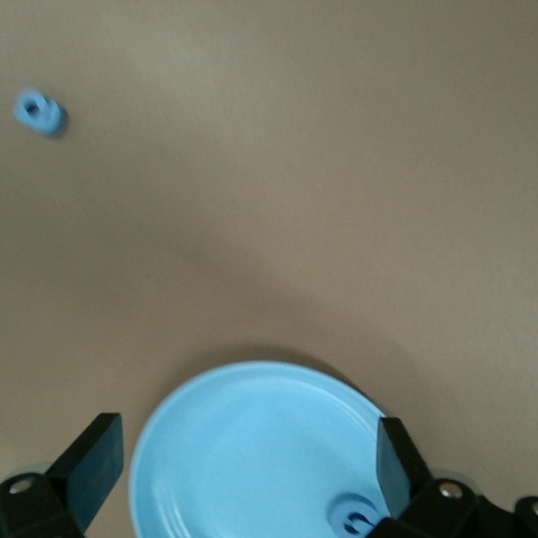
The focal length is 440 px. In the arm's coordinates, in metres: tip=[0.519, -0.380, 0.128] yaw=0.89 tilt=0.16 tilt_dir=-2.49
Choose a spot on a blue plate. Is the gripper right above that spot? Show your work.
Blue plate: at (260, 448)
Where the gripper would land: (288, 364)
Gap right in the image ≈ -0.023 m
Gap up in the image ≈ -0.067 m
Image right, in the arm's axes = (cos(yaw), sin(yaw)) = (cos(0.89), sin(0.89)) = (0.629, 0.777)
Image up, in the arm's axes = (-sin(yaw), cos(yaw)) = (-0.777, 0.629)
Move = gap right × image right + gap up × image up = -0.023 × (0.629, 0.777) + (-0.067) × (-0.777, 0.629) = (0.038, -0.060) m
New position = tip + move = (0.519, -0.380) + (0.038, -0.060) = (0.557, -0.440) m
Distance to move = √(0.038² + (-0.060)²) = 0.071 m
Lined up (within 0.02 m)? 0.071 ≥ 0.02, so no
